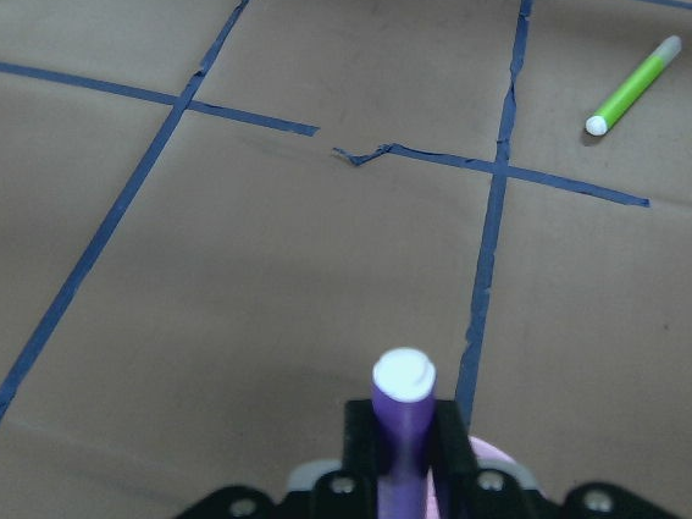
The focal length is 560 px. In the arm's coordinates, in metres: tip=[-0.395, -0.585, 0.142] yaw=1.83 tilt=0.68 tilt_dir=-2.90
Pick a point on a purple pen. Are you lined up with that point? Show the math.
Purple pen: at (404, 373)
Going straight down, the gripper lands at: (406, 431)
Offset right in the image ~ -0.003 m
Offset up in the image ~ 0.006 m
Image right, in the arm's axes = (cos(yaw), sin(yaw)) = (cos(1.83), sin(1.83)) = (-0.256, 0.967)
Image up, in the arm's axes = (-sin(yaw), cos(yaw)) = (-0.967, -0.256)
Move = offset right * image right + offset up * image up = -0.003 * (-0.256, 0.967) + 0.006 * (-0.967, -0.256) = (-0.005, -0.004) m
Target = tip + move = (-0.395, -0.585) + (-0.005, -0.004) = (-0.400, -0.589) m
Distance to move = sqrt((-0.005)**2 + (-0.004)**2) = 0.006 m
Lined up (within 0.02 m)? 0.006 < 0.02, so yes
